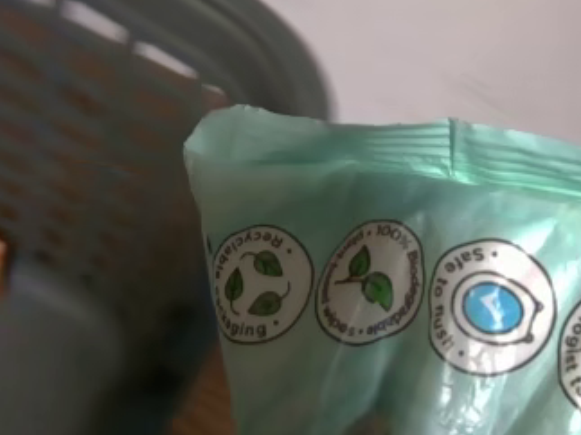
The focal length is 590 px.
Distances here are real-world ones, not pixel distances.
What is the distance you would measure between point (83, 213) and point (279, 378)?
1.015 feet

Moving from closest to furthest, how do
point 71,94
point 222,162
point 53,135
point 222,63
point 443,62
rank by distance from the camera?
point 222,162, point 222,63, point 71,94, point 53,135, point 443,62

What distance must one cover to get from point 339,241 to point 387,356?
0.017 m

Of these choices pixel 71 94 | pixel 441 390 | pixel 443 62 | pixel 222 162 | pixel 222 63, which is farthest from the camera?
pixel 443 62

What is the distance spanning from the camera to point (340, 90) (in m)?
0.566

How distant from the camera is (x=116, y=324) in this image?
1.343 ft

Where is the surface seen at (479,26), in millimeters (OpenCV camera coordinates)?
(162, -164, 490)

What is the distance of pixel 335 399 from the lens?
0.225ft

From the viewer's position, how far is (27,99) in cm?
31.6

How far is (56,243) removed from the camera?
1.270ft

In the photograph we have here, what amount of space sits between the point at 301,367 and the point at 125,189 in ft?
0.907

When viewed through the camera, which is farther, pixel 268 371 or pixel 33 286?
pixel 33 286

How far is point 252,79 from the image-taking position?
9.54 inches

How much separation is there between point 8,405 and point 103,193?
0.144 metres

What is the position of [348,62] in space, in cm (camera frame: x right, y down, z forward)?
(5.5, -14.2, 54.3)

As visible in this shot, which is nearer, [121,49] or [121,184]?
[121,49]

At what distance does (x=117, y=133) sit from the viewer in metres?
0.307

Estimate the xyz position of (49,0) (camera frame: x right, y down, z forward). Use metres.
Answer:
(-0.101, -0.092, 0.273)

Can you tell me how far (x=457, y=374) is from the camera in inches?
2.52

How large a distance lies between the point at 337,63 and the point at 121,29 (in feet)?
1.014

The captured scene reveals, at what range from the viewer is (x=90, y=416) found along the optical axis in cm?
37.8

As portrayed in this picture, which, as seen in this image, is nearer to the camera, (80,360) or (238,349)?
(238,349)
